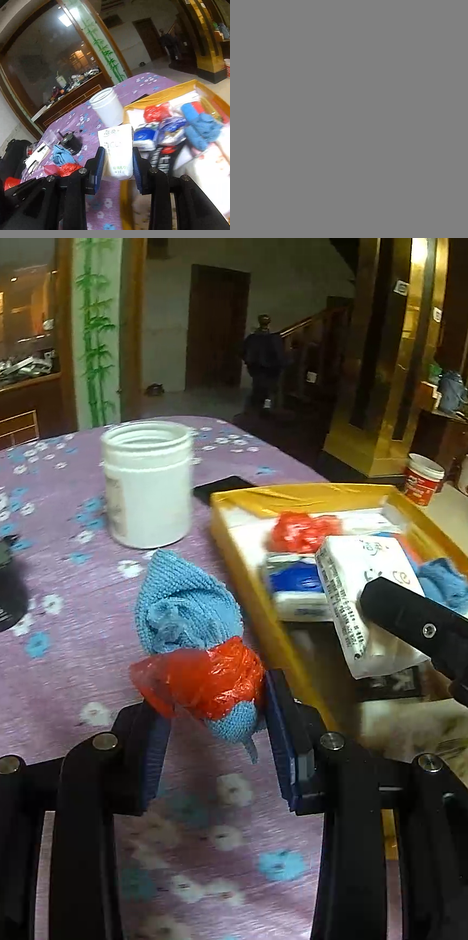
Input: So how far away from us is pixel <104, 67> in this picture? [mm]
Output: 1262 millimeters.
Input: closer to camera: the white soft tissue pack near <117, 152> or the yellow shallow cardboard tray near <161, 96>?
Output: The white soft tissue pack.
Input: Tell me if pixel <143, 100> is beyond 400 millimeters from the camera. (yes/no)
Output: No.
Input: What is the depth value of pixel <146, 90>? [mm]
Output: 438 millimeters.
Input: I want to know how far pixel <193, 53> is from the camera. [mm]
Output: 1877 millimeters.
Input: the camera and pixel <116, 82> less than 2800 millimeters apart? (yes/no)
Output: Yes.
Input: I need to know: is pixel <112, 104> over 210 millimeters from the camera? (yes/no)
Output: Yes.
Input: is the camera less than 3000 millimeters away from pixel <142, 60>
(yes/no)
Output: No.
